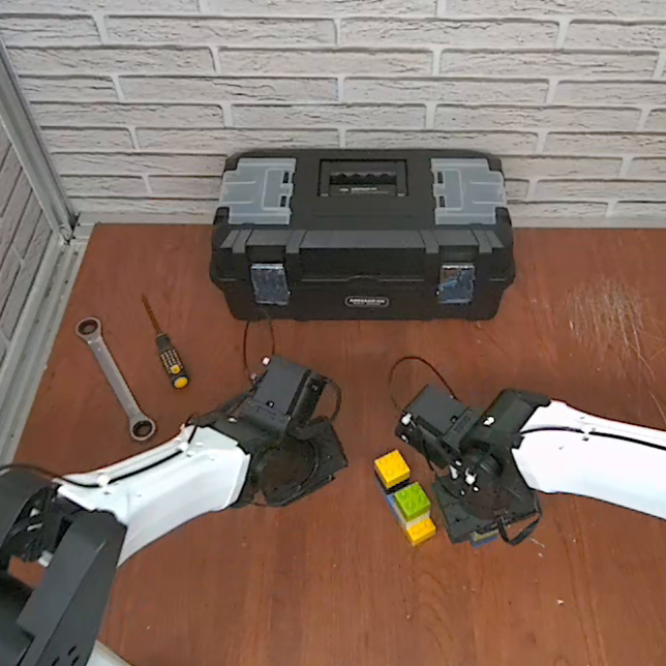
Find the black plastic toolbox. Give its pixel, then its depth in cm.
(299, 235), 97.0 cm
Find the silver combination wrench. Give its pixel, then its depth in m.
(90, 330), 1.082 m
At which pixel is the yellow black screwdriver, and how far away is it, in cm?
(180, 376), 102.0 cm
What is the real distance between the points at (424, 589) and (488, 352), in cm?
34.8
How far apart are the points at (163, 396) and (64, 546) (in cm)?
57.4
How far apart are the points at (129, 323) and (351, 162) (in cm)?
40.1
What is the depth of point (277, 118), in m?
1.12
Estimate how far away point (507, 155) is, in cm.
116.4
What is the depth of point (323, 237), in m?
0.97
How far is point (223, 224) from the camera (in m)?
0.98
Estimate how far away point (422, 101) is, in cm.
110.3
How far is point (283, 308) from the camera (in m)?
1.03
